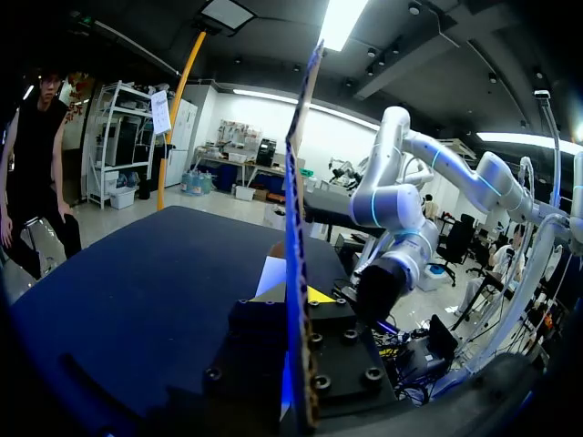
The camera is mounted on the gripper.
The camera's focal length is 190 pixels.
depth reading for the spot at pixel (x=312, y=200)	1.54 m
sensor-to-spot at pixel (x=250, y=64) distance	3.67 m
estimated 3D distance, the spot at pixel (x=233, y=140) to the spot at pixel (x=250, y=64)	2.12 m
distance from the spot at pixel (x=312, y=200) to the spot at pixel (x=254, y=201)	2.76 m
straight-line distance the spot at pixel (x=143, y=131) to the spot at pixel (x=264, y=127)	2.98 m
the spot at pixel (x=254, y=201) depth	4.11 m
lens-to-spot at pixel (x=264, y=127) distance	4.59 m
